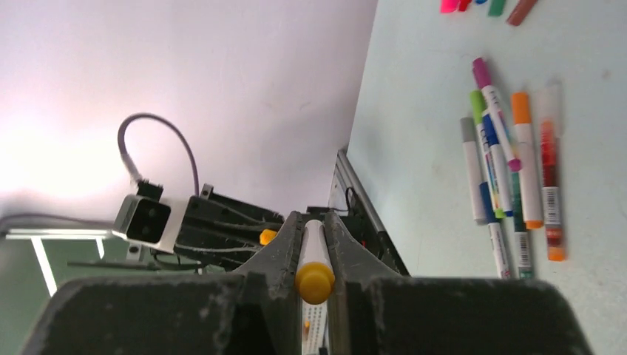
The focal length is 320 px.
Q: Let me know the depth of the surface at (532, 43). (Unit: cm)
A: 28.3 cm
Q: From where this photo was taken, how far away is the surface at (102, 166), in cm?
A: 84.6 cm
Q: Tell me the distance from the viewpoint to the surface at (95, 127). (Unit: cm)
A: 79.3 cm
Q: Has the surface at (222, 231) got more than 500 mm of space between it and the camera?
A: no
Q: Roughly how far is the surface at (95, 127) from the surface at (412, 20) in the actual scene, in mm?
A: 777 mm
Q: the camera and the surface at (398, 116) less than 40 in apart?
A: yes
